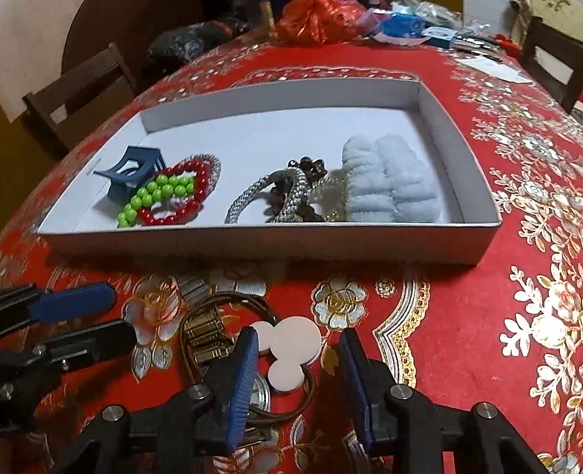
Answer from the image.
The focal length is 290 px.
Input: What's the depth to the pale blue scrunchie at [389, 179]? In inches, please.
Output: Around 5.5 inches.
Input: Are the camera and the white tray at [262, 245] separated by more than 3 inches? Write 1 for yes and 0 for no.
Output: 1
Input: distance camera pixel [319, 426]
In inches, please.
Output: Roughly 4.0 inches from the viewpoint.
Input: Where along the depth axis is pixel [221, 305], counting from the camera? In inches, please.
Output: Its depth is about 5.9 inches.
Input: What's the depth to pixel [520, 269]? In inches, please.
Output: Maybe 5.2 inches.
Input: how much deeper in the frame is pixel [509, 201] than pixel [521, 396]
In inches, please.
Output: About 3.2 inches further away.
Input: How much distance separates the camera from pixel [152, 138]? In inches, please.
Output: 12.5 inches.
